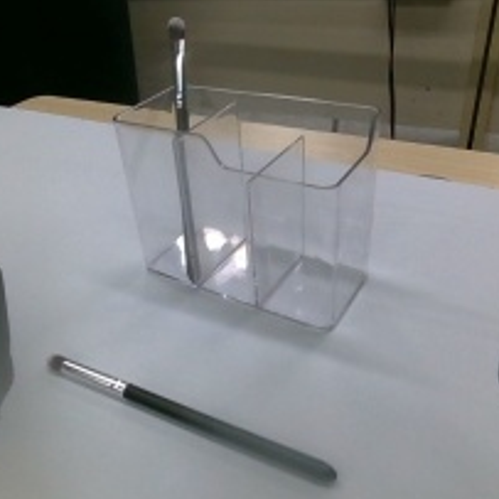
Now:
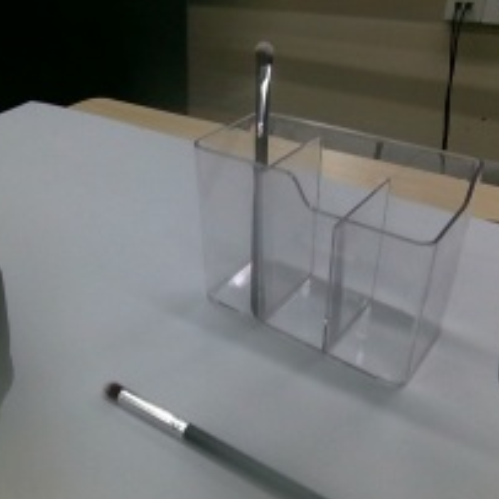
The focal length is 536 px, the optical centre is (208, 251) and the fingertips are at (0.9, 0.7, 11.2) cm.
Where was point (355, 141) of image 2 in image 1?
[270, 103]
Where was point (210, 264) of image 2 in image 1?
[145, 237]
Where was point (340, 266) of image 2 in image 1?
[259, 222]
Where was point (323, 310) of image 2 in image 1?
[251, 268]
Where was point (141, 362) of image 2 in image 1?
[87, 335]
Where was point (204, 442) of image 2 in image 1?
[143, 399]
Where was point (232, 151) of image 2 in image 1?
[152, 122]
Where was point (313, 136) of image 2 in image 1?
[228, 102]
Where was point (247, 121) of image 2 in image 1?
[166, 94]
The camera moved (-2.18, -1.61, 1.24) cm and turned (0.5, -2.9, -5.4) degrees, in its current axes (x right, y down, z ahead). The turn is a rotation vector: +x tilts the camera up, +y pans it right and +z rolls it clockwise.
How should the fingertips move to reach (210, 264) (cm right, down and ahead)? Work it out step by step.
Match in image 1: (145, 237)
Lens distortion: small
Corrected for the turn = (145, 237) rotated by (-0.5, 2.9, 5.4) degrees = (174, 237)
Parallax in x = 174 - 210 = -36 px
Pixels from centre = 174 - 208 = -34 px
Depth = (focal length * move right - pixels from centre * move ahead) / parallax = (536 * (-2.18) - (-34) * 1.24) / (-36) = (-1168.48 - (-42.16)) / (-36) = -1126.32 / (-36) = 31.3 cm
Right of the camera = (x - centre x) * depth / focal length = (210 - 208) * 31.3 / 536 = 0.1 cm
Down from the camera = (y - centre y) * depth / focal length = (264 - 251) * 31.3 / 536 = 0.8 cm
From the fingertips = (right, down, depth) - fingertips = (0.1, 0.8, 31.3) - (0.9, 0.7, 11.2) = (-0.8, 0.1, 20.1) cm
Between the fingers? no
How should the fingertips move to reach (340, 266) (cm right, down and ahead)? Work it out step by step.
Match in image 1: (259, 222)
Lens distortion: small
Corrected for the turn = (259, 222) rotated by (-0.5, 2.9, 5.4) degrees = (289, 233)
Parallax in x = 289 - 340 = -51 px
Pixels from centre = 289 - 208 = 81 px
Depth = (focal length * move right - pixels from centre * move ahead) / parallax = (536 * (-2.18) - 81 * 1.24) / (-51) = (-1168.48 - 100.44) / (-51) = -1268.92 / (-51) = 24.9 cm
Right of the camera = (x - centre x) * depth / focal length = (340 - 208) * 24.9 / 536 = 6.1 cm
Down from the camera = (y - centre y) * depth / focal length = (266 - 251) * 24.9 / 536 = 0.7 cm
From the fingertips = (right, down, depth) - fingertips = (6.1, 0.7, 24.9) - (0.9, 0.7, 11.2) = (5.2, 0.0, 13.7) cm
Between the fingers? no
